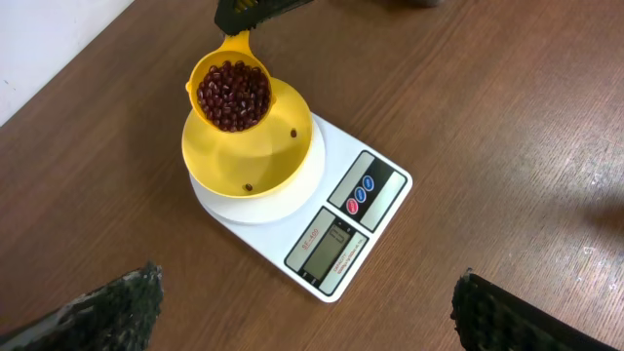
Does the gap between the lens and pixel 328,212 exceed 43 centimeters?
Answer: No.
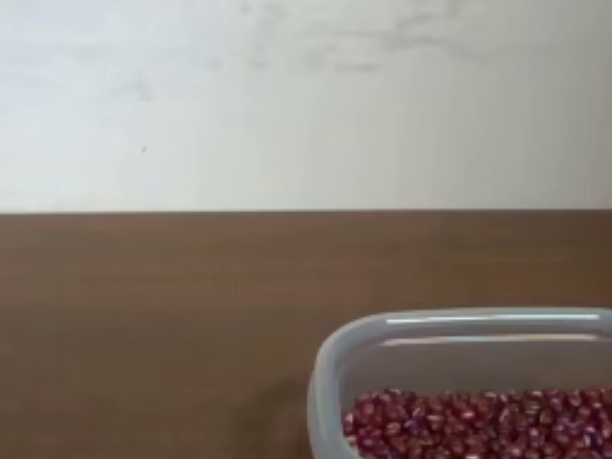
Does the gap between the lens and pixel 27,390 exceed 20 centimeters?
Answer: Yes.
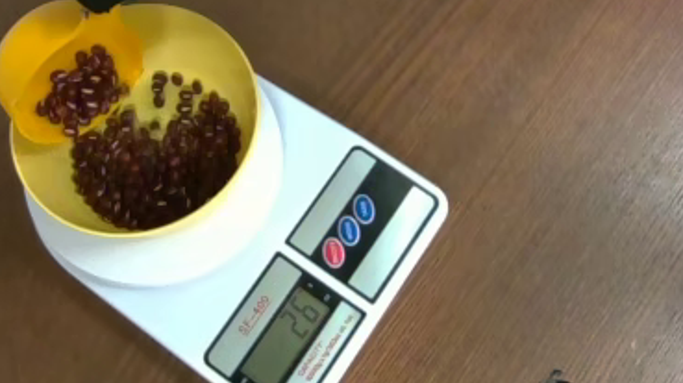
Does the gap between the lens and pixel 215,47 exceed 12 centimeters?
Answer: Yes.
